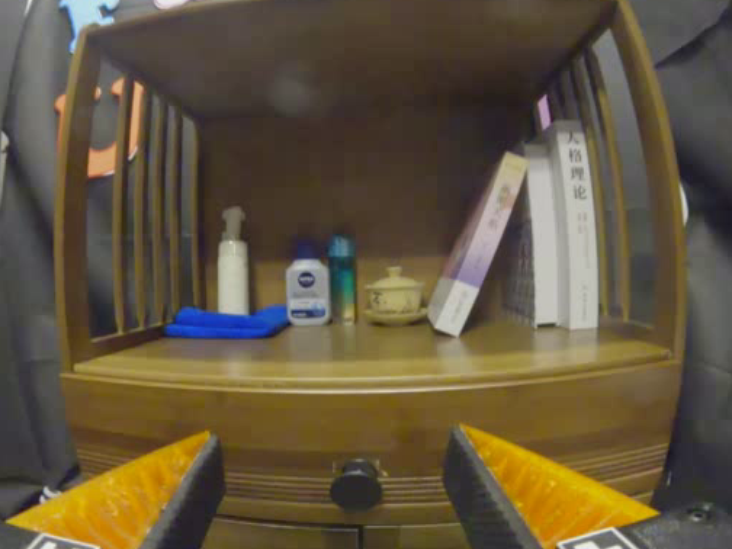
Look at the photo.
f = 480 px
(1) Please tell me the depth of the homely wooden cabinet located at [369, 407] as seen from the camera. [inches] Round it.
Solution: 13in
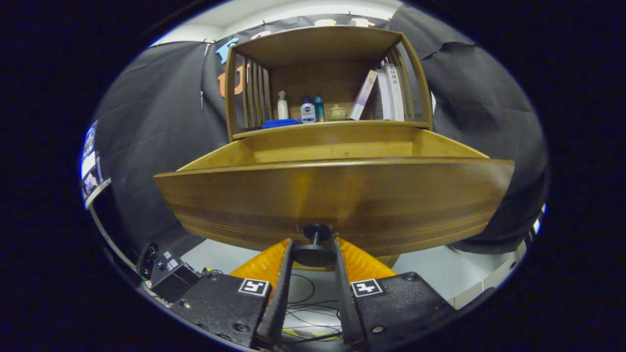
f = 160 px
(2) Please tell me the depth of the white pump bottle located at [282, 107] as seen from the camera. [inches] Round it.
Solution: 24in
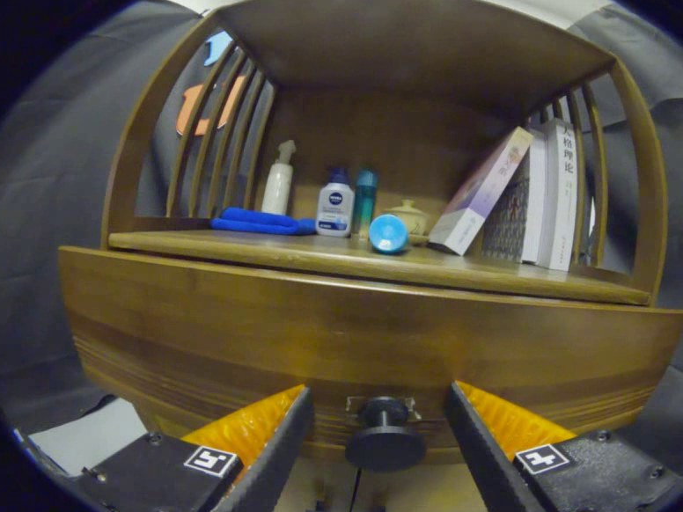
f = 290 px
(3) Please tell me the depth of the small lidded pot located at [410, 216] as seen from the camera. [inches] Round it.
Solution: 17in
